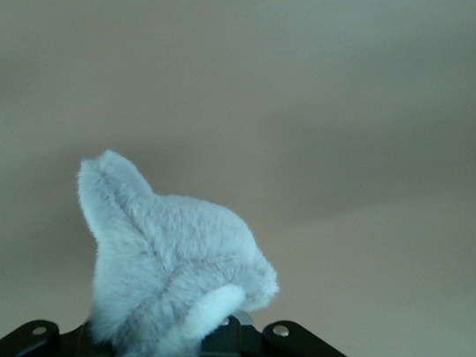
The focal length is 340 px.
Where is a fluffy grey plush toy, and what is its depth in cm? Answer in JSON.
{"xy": [180, 265], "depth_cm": 11.3}
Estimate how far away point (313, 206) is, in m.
0.35
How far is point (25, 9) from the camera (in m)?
0.32
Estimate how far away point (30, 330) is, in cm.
11.0
